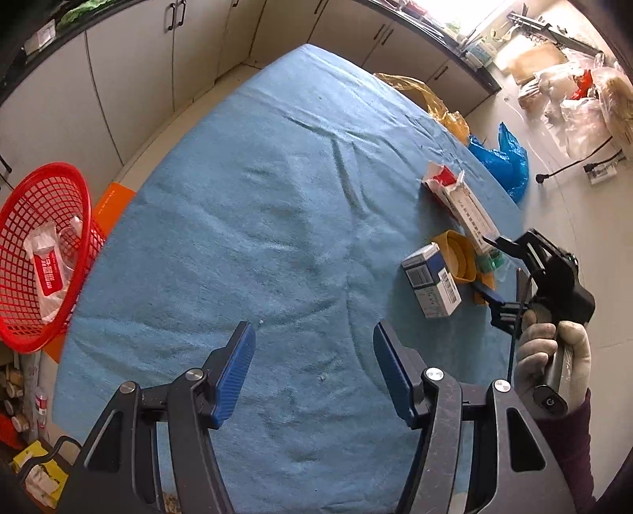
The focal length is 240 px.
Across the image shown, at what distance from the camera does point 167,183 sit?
187mm

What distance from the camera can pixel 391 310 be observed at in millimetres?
244

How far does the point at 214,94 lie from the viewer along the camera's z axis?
3.515 ft

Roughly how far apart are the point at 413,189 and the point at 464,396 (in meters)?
0.30

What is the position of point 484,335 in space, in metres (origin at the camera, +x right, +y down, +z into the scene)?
(0.263, 0.112, 0.302)

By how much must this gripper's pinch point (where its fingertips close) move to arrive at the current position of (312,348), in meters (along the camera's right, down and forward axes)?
(-0.003, 0.038, 0.072)

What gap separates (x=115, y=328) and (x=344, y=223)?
23.9 cm

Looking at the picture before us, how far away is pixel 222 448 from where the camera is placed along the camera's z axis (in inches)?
5.83

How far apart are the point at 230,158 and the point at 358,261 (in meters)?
0.17

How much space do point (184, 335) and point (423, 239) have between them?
0.947 ft

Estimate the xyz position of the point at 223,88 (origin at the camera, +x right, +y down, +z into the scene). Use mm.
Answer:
(-550, -1051, 1103)

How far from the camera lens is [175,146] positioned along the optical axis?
0.20 metres

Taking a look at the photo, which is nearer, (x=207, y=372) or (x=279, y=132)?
(x=207, y=372)

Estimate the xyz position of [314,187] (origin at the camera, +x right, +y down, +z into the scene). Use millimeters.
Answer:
(-1, -80, 248)

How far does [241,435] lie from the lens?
0.517 feet

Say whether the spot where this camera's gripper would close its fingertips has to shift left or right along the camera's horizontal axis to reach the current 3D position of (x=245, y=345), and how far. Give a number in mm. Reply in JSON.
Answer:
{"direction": "left", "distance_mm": 31}

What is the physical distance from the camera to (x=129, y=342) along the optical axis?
144 millimetres

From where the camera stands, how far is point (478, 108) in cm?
99.8

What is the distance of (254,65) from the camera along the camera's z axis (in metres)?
1.22

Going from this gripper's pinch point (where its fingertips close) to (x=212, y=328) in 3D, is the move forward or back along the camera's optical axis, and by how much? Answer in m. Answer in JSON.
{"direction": "forward", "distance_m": 0.045}

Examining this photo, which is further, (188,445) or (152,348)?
(152,348)

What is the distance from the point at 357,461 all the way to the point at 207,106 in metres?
1.51

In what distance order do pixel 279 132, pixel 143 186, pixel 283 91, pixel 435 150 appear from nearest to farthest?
pixel 143 186 → pixel 279 132 → pixel 283 91 → pixel 435 150

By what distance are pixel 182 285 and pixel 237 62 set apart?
5.474ft

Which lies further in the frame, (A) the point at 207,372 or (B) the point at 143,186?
(B) the point at 143,186

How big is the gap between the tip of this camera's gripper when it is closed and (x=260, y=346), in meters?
0.08

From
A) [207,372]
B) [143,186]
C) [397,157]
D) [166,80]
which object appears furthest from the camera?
[166,80]
